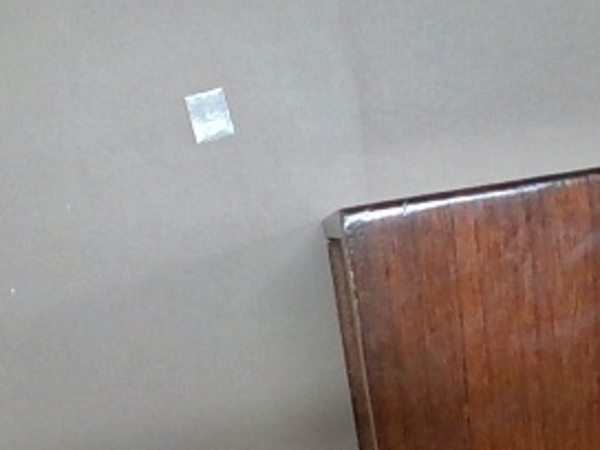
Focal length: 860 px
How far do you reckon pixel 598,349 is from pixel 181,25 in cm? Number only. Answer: 32.7
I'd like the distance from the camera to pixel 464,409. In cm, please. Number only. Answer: 33.4
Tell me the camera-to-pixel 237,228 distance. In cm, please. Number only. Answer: 53.8
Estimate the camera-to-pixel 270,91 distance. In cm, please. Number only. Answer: 54.0
